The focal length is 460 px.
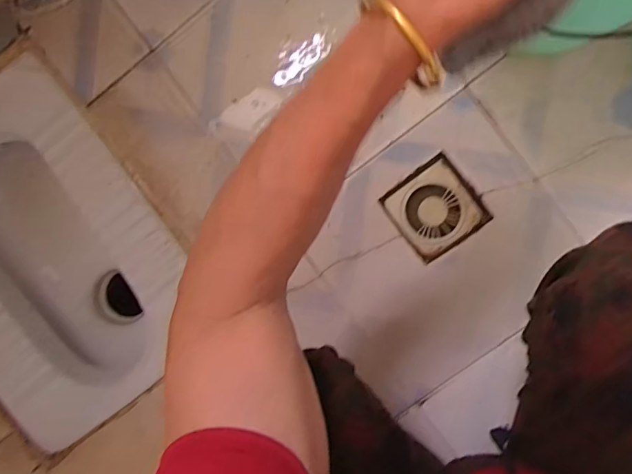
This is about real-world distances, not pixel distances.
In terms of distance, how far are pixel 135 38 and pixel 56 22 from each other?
118mm

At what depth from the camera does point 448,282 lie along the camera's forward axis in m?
0.621

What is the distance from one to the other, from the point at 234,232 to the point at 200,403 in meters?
0.095

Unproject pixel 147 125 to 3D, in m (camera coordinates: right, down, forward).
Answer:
(-0.237, -0.157, 0.658)

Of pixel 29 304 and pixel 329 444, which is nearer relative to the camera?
pixel 329 444

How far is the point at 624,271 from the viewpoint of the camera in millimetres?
266

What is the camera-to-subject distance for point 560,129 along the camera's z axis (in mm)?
592

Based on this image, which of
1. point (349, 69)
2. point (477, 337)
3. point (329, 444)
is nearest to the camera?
point (349, 69)

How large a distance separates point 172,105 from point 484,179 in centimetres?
44.0

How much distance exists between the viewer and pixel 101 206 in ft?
2.226

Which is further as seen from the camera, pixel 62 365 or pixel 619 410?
pixel 62 365

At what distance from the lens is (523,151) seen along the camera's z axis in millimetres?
599

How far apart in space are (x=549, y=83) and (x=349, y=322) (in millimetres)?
407

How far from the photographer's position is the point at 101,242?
2.315 ft

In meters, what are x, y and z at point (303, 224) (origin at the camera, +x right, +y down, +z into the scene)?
(-0.007, -0.007, 0.249)

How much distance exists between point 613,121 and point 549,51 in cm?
12.3

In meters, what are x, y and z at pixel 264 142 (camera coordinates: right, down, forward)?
(-0.026, -0.047, 0.232)

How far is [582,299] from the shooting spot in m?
0.292

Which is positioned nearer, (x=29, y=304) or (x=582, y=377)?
(x=582, y=377)

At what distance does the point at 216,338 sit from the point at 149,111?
498mm

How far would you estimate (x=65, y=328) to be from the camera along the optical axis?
713 millimetres

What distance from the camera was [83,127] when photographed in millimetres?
660

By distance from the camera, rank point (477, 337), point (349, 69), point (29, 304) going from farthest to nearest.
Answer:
point (29, 304), point (477, 337), point (349, 69)
